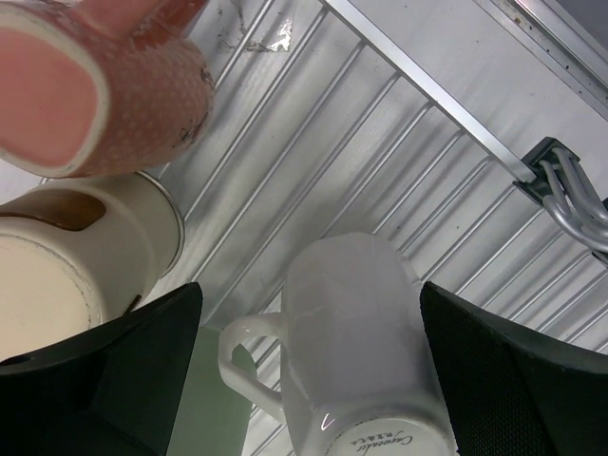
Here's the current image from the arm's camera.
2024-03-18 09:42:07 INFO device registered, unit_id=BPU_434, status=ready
1. Now determine: point <541, 323> or point <542, 346>, which is farther from the camera?
Point <541, 323>
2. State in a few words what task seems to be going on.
Handling mugs on a wire rack
3. What's the depth to the salmon-pink cup at <95, 85>?
106 millimetres
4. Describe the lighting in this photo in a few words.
Dim and uneven
5. depth of the white cup at <356, 332>
140 millimetres
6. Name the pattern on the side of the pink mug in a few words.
Small pale dots
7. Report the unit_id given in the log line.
BPU_434
